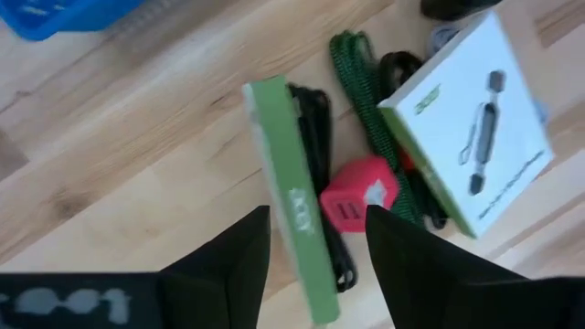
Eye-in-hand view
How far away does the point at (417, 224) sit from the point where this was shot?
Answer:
About 219 mm from the camera.
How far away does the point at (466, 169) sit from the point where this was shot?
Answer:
About 184 mm from the camera.
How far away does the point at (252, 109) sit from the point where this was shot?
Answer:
About 119 mm from the camera.
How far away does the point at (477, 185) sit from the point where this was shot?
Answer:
About 190 mm from the camera.
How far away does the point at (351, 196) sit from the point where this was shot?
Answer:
About 176 mm from the camera.
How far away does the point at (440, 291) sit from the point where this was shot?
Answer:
About 62 mm from the camera.
